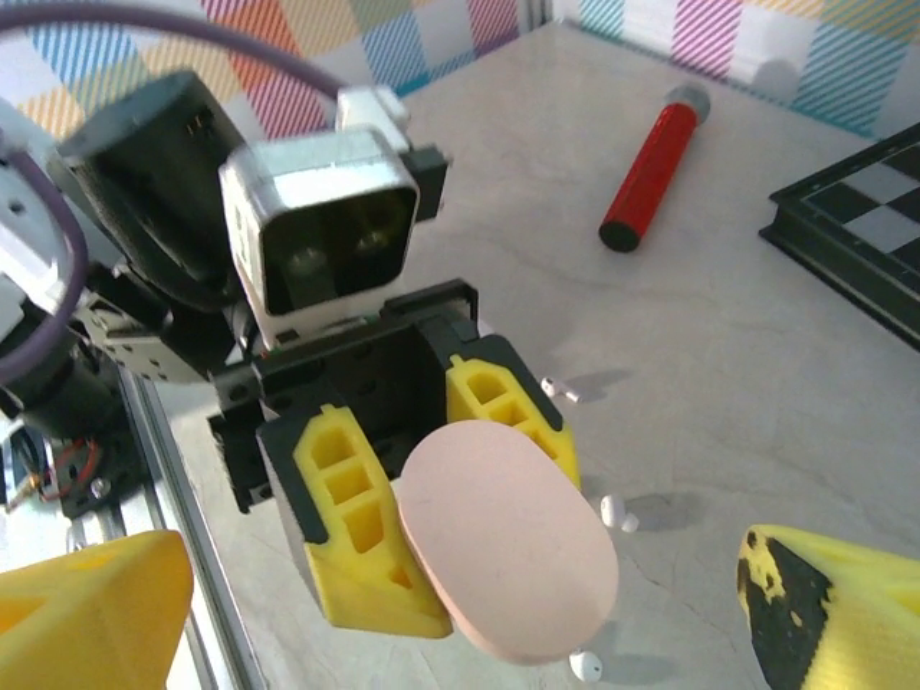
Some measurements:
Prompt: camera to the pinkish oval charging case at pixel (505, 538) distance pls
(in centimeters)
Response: Close to 12.8 cm.

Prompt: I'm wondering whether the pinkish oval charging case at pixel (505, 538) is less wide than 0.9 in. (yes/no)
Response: No

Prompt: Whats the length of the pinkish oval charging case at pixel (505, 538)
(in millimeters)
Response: It's about 57 mm long.

